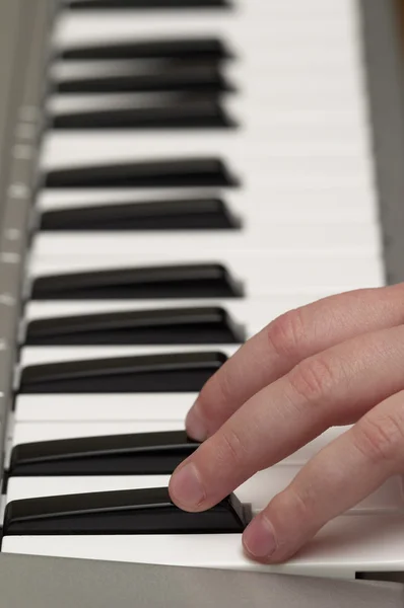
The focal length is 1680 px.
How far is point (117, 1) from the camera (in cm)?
85.2
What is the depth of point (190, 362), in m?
0.639
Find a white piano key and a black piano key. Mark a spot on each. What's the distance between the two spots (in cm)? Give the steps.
White piano key: at (251, 268), depth ~ 68.9 cm
Black piano key: at (137, 327), depth ~ 65.9 cm
Gap across the image ~ 5.1 cm
Depth gap = 68.9 - 65.9 = 3.0 cm
Straight-line distance = sqrt(gap across the image**2 + depth gap**2) = sqrt(5.1**2 + 3.0**2) = 5.9 cm
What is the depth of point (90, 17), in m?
0.846
